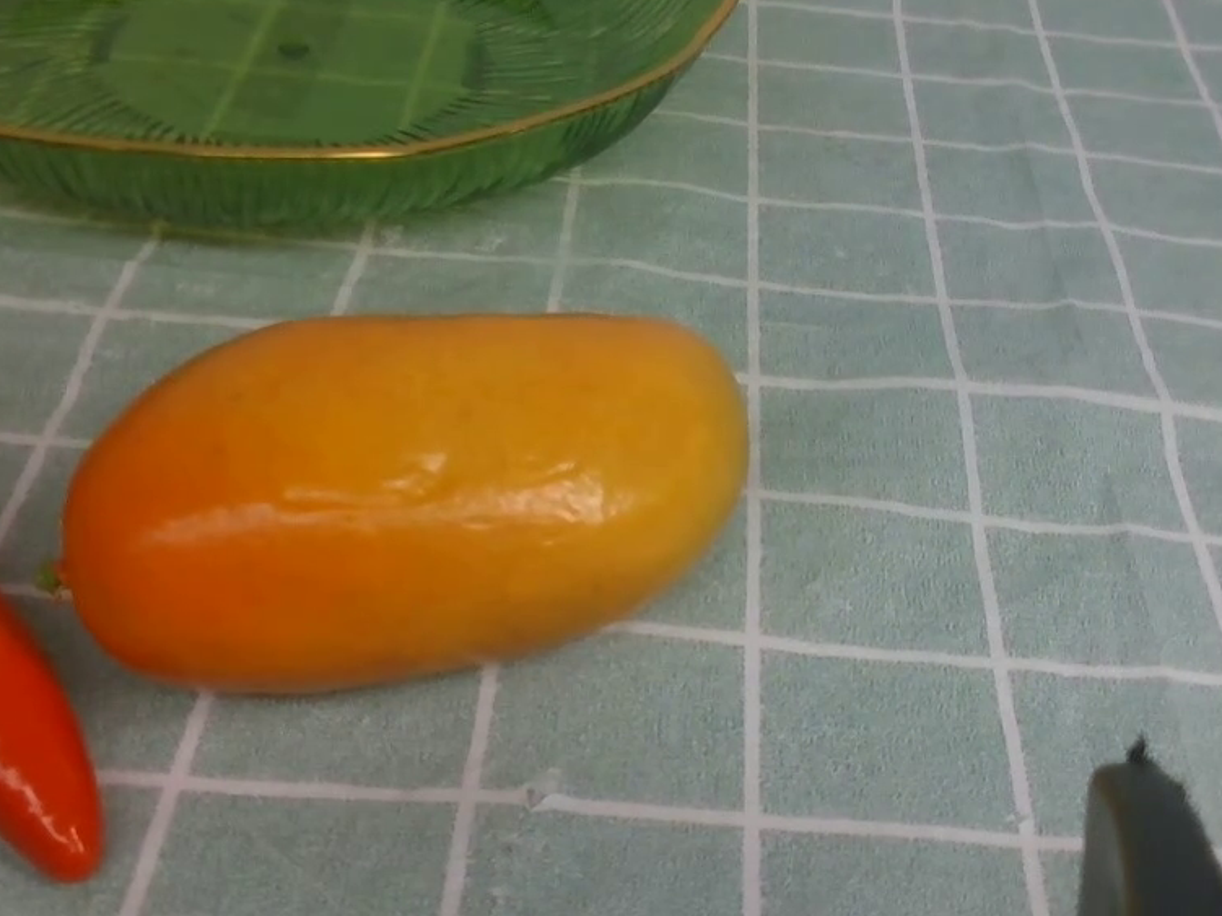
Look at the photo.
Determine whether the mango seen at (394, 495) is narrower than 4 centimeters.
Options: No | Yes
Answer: No
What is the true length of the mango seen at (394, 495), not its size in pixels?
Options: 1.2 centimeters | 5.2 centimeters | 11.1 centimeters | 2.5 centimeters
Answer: 11.1 centimeters
